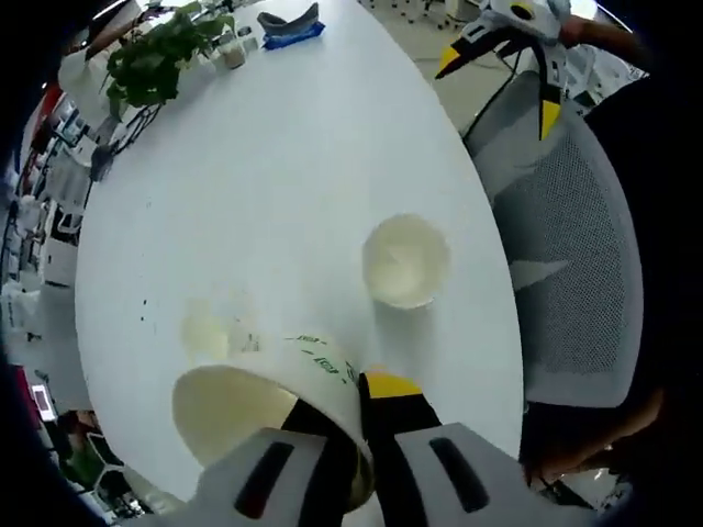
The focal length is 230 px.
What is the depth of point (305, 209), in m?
0.297
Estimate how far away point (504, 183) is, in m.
0.278
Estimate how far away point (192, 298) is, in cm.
28.3
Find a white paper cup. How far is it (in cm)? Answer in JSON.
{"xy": [406, 251], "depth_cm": 18.4}
